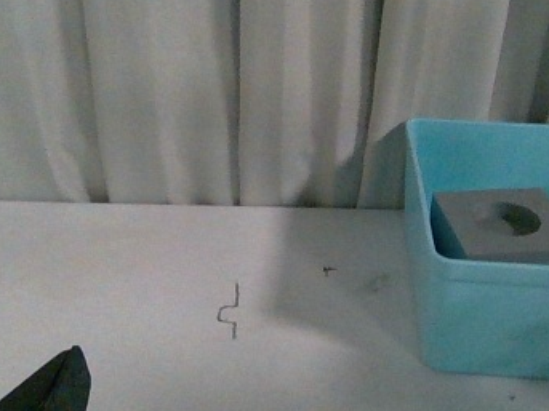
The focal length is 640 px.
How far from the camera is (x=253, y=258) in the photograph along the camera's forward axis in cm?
58.2

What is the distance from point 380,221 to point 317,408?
25.2cm

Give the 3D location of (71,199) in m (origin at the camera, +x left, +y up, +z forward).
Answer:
(0.210, 0.006, 0.660)

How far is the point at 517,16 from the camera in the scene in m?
0.561

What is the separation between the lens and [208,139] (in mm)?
621

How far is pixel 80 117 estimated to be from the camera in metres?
0.619

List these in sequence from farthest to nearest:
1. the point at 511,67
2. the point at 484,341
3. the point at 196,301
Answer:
the point at 511,67 > the point at 196,301 > the point at 484,341

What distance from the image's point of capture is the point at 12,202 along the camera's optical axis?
0.665 m

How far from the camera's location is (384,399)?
0.439m

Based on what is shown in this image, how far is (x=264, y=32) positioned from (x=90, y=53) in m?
0.157

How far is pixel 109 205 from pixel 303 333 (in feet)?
0.890

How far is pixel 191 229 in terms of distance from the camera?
24.48 inches

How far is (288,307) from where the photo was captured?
1.717 ft

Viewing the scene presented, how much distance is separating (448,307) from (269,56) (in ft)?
0.886

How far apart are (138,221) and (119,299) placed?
122 millimetres

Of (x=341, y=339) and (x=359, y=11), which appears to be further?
(x=359, y=11)

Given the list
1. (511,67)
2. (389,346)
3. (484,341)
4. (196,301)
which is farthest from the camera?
(511,67)

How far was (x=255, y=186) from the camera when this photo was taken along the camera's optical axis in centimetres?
64.8

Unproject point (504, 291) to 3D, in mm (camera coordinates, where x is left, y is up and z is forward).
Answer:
(-148, -56, 409)

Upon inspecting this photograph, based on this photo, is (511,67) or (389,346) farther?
(511,67)

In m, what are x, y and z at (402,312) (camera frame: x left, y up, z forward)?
(-0.104, -0.087, 0.518)

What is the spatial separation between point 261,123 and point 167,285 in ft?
0.575

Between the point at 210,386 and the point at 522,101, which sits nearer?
the point at 210,386
